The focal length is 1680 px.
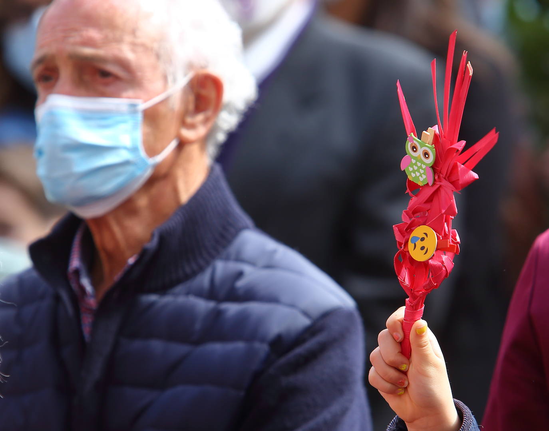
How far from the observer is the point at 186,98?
4.79 metres

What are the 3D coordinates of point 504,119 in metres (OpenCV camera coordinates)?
(1.06, -0.44, 7.71)

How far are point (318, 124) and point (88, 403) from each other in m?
2.66

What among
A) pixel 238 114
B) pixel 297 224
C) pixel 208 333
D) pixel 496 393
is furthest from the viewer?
pixel 297 224

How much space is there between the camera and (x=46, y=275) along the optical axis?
4.65 m

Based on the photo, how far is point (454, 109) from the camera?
2.86m

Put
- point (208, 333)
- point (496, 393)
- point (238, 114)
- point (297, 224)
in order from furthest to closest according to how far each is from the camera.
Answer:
1. point (297, 224)
2. point (238, 114)
3. point (208, 333)
4. point (496, 393)

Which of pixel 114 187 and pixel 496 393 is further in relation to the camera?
pixel 114 187

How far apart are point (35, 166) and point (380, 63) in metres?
1.79

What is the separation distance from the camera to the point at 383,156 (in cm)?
656

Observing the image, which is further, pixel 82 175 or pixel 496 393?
pixel 82 175

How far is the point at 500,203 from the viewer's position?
7.93m

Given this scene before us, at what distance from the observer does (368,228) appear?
254 inches

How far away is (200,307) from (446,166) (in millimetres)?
1658

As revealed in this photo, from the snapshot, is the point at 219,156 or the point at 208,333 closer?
the point at 208,333

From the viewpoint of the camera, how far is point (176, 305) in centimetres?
446

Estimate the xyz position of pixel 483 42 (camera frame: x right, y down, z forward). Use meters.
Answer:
(1.01, -0.84, 8.12)

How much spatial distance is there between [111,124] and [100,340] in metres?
0.62

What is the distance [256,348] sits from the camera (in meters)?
4.21

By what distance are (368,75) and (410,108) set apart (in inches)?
12.8

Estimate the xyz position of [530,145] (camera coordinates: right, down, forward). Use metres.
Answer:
(1.69, -0.46, 11.06)

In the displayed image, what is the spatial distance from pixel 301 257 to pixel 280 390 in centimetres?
72

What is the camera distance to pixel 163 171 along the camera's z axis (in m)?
4.75
